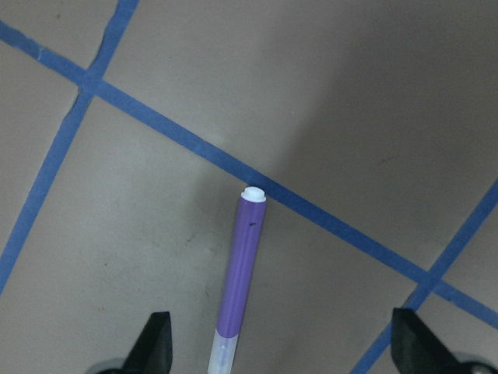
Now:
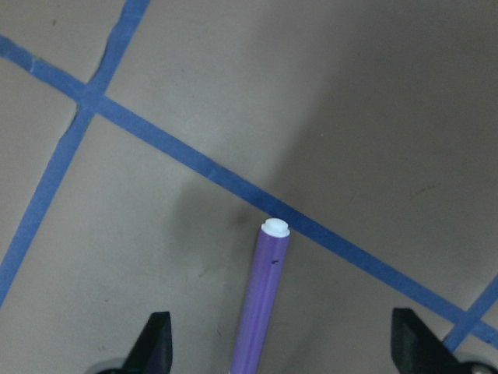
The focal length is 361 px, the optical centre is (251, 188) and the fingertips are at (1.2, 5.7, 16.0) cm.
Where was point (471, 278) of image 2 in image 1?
[431, 241]
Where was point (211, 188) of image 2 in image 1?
[197, 161]
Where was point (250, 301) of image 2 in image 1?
[233, 262]
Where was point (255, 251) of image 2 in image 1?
[236, 216]
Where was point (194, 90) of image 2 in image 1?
[181, 74]
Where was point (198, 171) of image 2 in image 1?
[184, 146]
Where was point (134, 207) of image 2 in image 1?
[129, 179]
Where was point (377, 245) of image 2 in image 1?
[345, 210]
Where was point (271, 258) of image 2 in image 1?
[249, 221]
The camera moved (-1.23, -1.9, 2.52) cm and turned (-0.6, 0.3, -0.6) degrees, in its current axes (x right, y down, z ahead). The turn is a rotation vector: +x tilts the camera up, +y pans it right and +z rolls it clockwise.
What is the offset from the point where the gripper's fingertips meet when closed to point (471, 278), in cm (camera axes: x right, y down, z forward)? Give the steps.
Same point in image 1: (431, 241)
Lens distortion: small
With the camera's turn undone = (431, 241) rotated by (0.6, -0.3, 0.6) degrees = (428, 239)
Shift in x = 428 - 471 = -43 px
Pixels from centre = 428 - 251 = 177 px
Depth = (focal length * move right - pixels from centre * move ahead) / shift = (361 * (-1.23) - 177 * 2.52) / (-43) = (-444.03 - 446.04) / (-43) = -890.07 / (-43) = 20.7 cm
Right of the camera = (x - centre x) * depth / focal length = (471 - 251) * 20.7 / 361 = 12.6 cm
Down from the camera = (y - centre y) * depth / focal length = (278 - 188) * 20.7 / 361 = 5.2 cm
Offset = (right, down, depth) - fingertips = (12.6, 5.2, 20.7) - (1.2, 5.7, 16.0) = (11.4, -0.5, 4.7) cm
Between the fingers? no
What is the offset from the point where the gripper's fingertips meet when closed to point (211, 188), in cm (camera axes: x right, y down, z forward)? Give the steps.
Same point in image 1: (197, 161)
Lens distortion: small
With the camera's turn undone = (197, 161) rotated by (0.6, -0.3, 0.6) degrees = (195, 157)
Shift in y = 157 - 188 = -31 px
Pixels from centre = 157 - 188 = -31 px
Depth = (focal length * move down - pixels from centre * move ahead) / shift = (361 * (-1.9) - (-31) * 2.52) / (-31) = (-685.9 - (-78.12)) / (-31) = -607.78 / (-31) = 19.6 cm
Right of the camera = (x - centre x) * depth / focal length = (211 - 251) * 19.6 / 361 = -2.2 cm
Down from the camera = (y - centre y) * depth / focal length = (188 - 188) * 19.6 / 361 = 0.0 cm
Offset = (right, down, depth) - fingertips = (-2.2, 0.0, 19.6) - (1.2, 5.7, 16.0) = (-3.4, -5.7, 3.6) cm
Between the fingers? no
